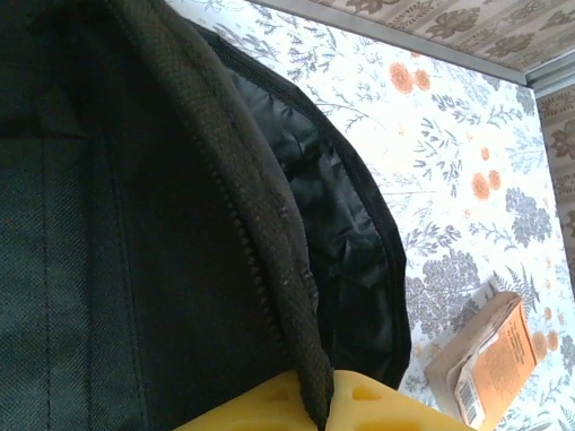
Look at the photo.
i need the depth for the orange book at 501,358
Around 48.8 cm.
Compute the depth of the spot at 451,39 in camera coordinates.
Around 60.7 cm.
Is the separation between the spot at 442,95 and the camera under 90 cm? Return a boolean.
True
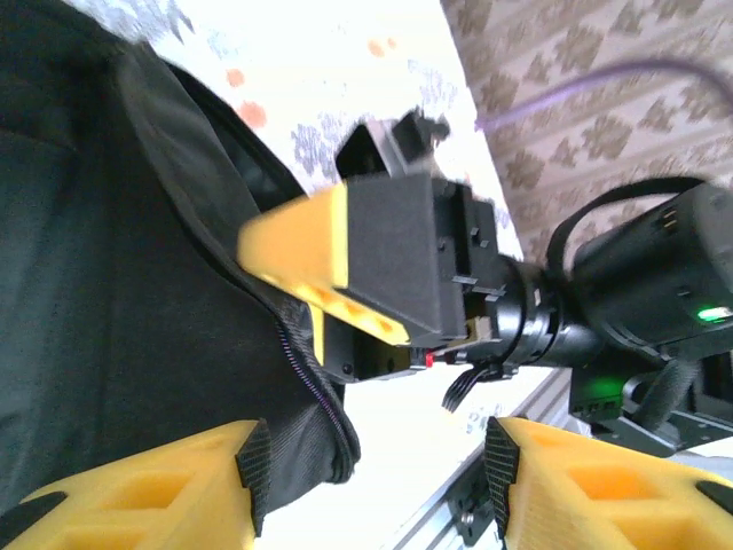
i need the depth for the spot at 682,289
Around 16.8 cm.
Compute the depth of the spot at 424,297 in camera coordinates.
Around 14.2 cm.
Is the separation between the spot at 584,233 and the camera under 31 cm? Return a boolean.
False
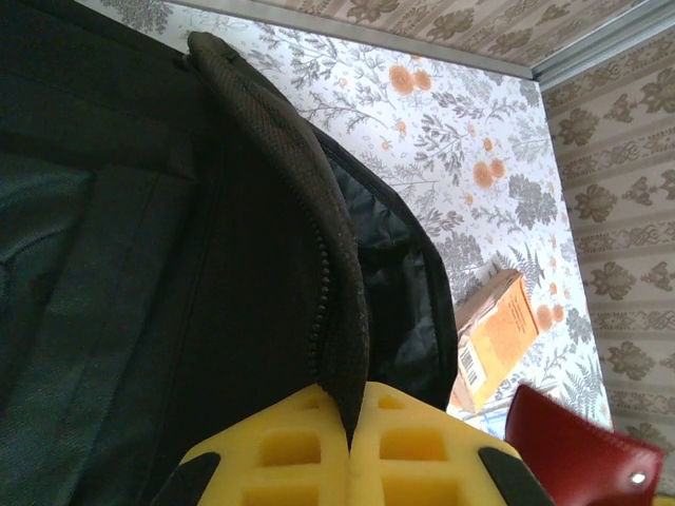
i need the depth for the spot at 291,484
Around 6.0 cm.
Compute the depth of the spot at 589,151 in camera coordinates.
Around 72.4 cm.
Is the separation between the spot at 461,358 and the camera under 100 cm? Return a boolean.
True
